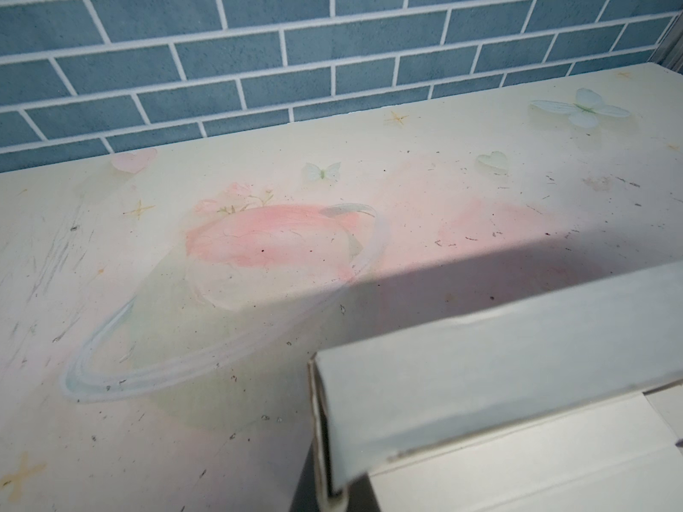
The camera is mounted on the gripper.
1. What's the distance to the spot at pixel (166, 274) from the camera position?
246 mm or so.
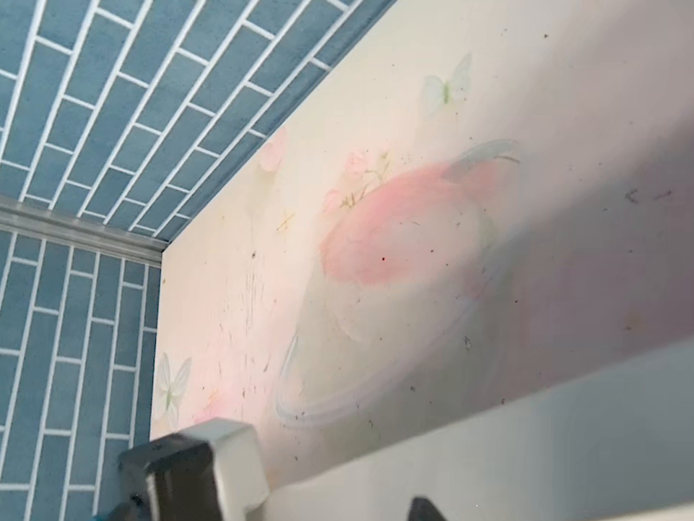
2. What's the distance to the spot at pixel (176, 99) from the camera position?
530 mm or so.
